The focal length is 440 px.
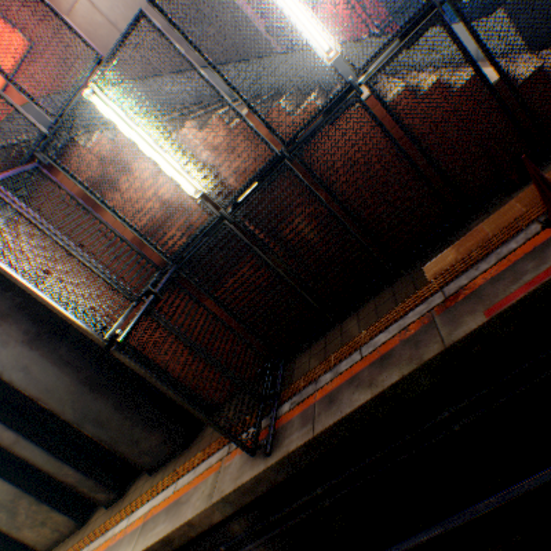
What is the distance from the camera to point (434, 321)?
519 cm

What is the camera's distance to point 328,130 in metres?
5.94

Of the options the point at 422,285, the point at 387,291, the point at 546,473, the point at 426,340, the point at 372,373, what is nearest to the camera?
the point at 546,473

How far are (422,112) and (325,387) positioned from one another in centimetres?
401

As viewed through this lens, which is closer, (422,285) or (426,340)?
(426,340)

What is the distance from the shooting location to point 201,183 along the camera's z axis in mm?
6476

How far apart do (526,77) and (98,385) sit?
815 cm

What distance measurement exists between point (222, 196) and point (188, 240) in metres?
0.85

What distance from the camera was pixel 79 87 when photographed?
608 cm

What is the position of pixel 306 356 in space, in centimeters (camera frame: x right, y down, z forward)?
(54, 135, 725)

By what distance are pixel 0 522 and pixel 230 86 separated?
10.4 meters

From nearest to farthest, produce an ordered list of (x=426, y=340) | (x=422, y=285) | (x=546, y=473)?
(x=546, y=473) < (x=426, y=340) < (x=422, y=285)

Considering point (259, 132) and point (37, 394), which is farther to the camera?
point (37, 394)

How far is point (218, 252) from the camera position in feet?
23.7

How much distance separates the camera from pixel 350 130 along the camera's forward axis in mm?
5899

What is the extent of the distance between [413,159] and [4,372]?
7679 millimetres

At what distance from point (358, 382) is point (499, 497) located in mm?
2050

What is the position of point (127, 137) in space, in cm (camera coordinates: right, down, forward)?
(-208, -196, 659)

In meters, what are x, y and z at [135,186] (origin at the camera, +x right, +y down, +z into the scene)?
(-2.06, -1.32, 6.90)

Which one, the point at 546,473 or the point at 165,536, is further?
the point at 165,536

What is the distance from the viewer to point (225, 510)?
6.27 m

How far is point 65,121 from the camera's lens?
6.34 meters

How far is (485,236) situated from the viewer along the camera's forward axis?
222 inches
